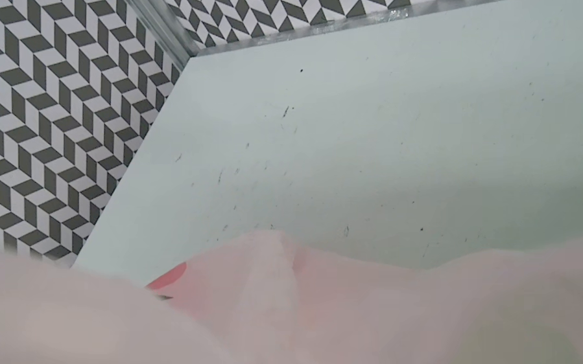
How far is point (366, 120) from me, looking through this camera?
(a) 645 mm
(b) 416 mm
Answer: b
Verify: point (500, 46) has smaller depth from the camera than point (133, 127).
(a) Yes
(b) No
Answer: a
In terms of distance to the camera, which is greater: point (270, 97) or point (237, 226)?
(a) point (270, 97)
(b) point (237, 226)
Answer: a
